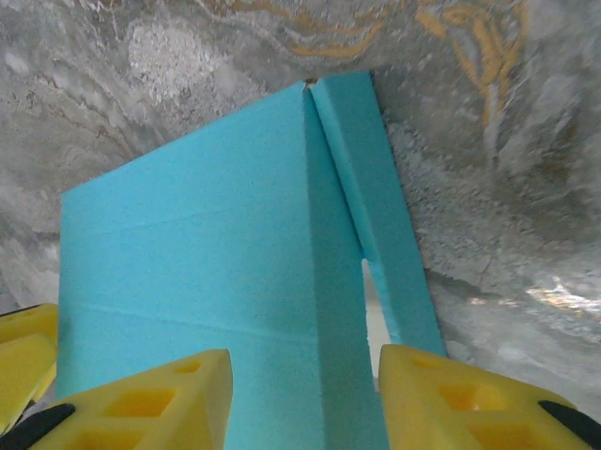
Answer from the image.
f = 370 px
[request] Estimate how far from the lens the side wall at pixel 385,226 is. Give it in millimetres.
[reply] 109 millimetres
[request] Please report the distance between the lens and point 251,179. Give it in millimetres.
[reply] 108 millimetres
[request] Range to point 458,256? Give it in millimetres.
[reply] 118 millimetres
